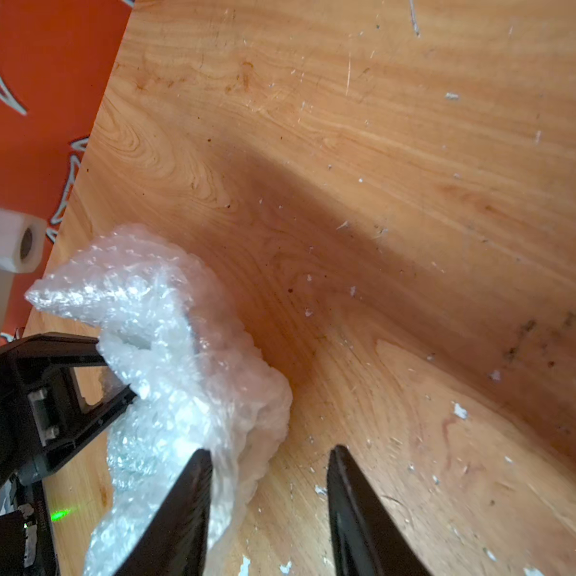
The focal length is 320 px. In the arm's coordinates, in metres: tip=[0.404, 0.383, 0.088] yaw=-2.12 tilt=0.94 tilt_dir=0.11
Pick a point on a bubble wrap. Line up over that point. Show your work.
Bubble wrap: pixel (177, 346)
Spot straight below the gripper: (370, 431)
Error right in the picture ≈ -0.051 m
Error up in the picture ≈ 0.033 m
Picture right, in the arm's axes = (cos(yaw), sin(yaw)) = (cos(-2.12), sin(-2.12)) = (-0.522, -0.853)
Picture up, in the arm's axes = (-sin(yaw), cos(yaw)) = (0.853, -0.522)
Move = error right * picture right + error up * picture up = -0.051 * (-0.522, -0.853) + 0.033 * (0.853, -0.522) = (0.055, 0.026) m
New position = tip + move = (0.404, 0.383) + (0.055, 0.026) = (0.459, 0.409) m
Distance to move = sqrt(0.055^2 + 0.026^2) = 0.061 m
Already lined up (within 0.02 m)? 0.061 >= 0.02, so no
